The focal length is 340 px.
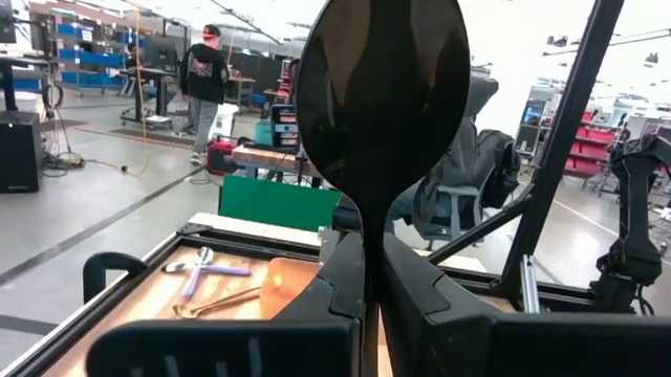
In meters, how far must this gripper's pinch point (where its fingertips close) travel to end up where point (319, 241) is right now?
0.742

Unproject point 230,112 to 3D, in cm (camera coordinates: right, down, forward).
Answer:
(-152.2, -111.4, 479.4)

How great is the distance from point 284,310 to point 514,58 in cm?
555.2

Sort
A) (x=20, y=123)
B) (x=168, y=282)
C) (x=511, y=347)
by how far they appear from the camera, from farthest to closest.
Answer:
(x=20, y=123) > (x=168, y=282) > (x=511, y=347)

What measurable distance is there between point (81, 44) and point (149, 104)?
117.0 centimetres

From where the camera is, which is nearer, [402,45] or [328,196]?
[402,45]

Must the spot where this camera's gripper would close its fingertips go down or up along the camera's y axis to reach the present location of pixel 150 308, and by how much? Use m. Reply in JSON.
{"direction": "down", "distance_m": 0.170}

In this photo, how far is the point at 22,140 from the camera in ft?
9.091

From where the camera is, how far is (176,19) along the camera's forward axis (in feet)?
16.025

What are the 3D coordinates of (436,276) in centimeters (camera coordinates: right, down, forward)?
(2.2, 1.9, 7.4)

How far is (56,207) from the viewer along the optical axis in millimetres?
2689

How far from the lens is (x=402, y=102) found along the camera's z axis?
91 millimetres

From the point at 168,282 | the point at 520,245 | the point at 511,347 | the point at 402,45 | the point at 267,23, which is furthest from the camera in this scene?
the point at 267,23

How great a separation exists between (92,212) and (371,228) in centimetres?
328.5

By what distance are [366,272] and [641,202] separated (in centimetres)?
88.9

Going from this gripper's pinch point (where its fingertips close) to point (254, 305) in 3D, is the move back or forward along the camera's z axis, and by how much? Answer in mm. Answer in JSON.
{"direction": "forward", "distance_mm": 486}

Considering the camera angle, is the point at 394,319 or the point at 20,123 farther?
the point at 20,123

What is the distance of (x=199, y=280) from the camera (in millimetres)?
637

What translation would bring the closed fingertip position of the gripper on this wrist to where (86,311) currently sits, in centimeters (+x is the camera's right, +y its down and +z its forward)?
(-38.1, 15.9, 38.6)

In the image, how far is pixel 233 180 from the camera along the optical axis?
175.8 cm

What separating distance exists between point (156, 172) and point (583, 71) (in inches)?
160.49

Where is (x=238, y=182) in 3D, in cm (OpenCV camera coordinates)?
(-51.2, -4.4, 175.5)

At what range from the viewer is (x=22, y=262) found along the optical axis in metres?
1.976

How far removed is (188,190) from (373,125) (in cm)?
371.6

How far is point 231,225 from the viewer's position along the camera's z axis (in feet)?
2.787

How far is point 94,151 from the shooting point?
13.713 feet
